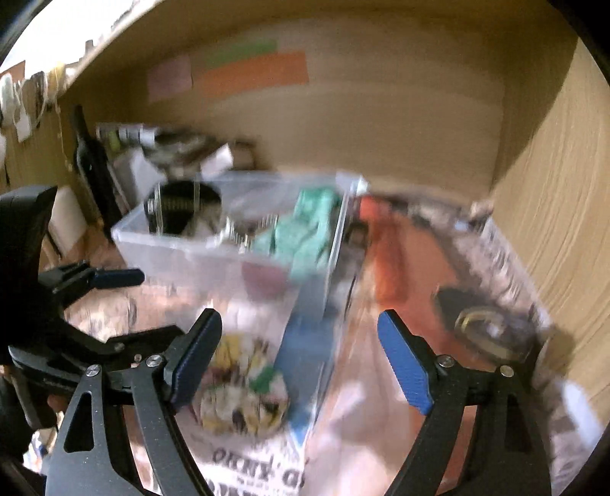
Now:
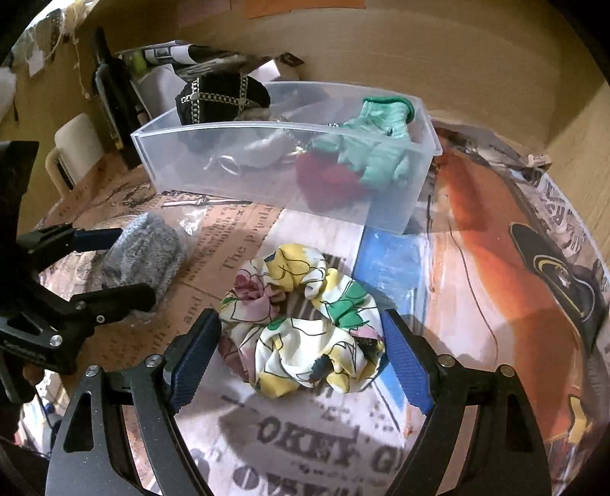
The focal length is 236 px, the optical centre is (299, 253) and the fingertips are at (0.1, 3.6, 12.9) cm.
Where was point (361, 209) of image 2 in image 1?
[290, 297]
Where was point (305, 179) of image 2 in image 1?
[247, 275]
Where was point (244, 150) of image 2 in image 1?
[201, 247]
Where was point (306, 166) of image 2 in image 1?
[247, 264]
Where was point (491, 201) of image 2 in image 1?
[419, 268]
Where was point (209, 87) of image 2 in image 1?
[169, 193]
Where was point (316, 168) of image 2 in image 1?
[255, 267]
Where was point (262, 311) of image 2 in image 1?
[209, 379]
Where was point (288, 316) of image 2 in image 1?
[230, 383]
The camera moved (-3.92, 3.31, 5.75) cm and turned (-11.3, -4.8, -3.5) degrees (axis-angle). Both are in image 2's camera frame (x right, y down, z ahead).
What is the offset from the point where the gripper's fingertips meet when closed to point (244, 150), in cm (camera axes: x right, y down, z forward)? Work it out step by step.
Same point in image 1: (201, 247)
Lens distortion: too large to triangulate
Depth: about 15.1 cm
Right of the camera: about -3.8 cm
Down from the camera: about -7.2 cm
From the fingertips = (right, down, depth) - fingertips = (-3.8, -7.2, 15.1) - (0.1, 3.6, 12.9) = (-3.9, -10.8, 2.2) cm
If I closed now, would that point be between the fingertips? no
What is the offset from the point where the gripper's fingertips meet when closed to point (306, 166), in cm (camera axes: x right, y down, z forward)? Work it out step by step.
Same point in image 1: (247, 264)
Lens distortion: too large to triangulate
Depth: about 14.6 cm
Right of the camera: about 0.5 cm
Down from the camera: about -5.6 cm
From the fingertips = (right, down, depth) - fingertips = (0.5, -5.6, 14.6) - (0.1, 3.6, 12.9) = (0.4, -9.2, 1.7) cm
If I closed now, would that point be between the fingertips? no
